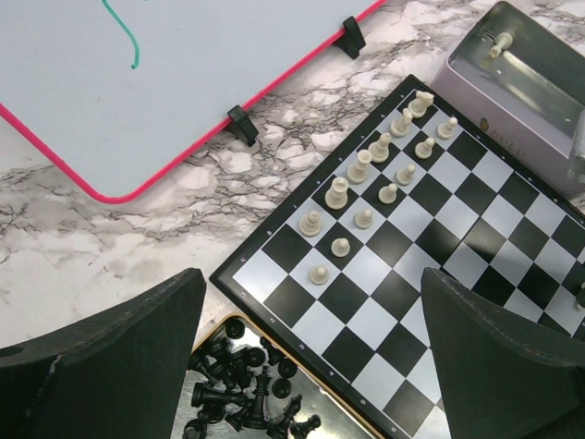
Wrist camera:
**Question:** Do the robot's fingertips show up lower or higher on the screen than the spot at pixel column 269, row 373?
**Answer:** higher

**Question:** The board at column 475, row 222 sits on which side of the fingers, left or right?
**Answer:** right

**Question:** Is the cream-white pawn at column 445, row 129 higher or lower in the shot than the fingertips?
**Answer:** higher

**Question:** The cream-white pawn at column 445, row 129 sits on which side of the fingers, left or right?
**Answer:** right

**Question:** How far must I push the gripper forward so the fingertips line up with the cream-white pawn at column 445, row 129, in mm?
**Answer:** 237 mm

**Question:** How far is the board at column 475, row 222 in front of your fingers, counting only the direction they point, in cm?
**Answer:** 15.9 cm

